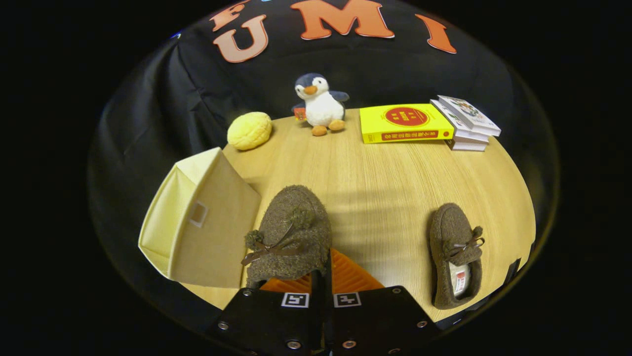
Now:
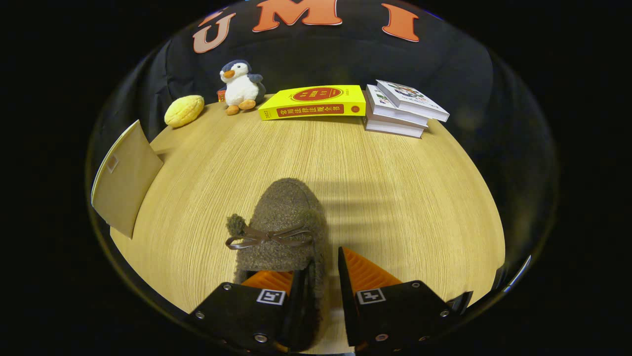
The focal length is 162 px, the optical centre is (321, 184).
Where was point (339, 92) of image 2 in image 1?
[425, 114]
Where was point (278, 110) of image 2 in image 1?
[383, 134]
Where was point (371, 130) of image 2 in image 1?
[455, 149]
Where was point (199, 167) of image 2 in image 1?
[326, 197]
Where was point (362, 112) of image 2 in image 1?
[450, 136]
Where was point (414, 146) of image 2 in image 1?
[483, 161]
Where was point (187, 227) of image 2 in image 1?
hidden
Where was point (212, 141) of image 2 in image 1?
[320, 166]
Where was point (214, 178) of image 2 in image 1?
[356, 207]
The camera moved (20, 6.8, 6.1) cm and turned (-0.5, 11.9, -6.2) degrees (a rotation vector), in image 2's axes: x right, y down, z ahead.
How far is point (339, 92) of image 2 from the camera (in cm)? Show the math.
Same point in image 1: (425, 114)
Lens distortion: too large to triangulate
Depth ≈ 36.6 cm
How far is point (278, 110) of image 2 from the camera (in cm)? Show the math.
Same point in image 1: (383, 134)
Lens distortion: too large to triangulate
Depth ≈ 34.8 cm
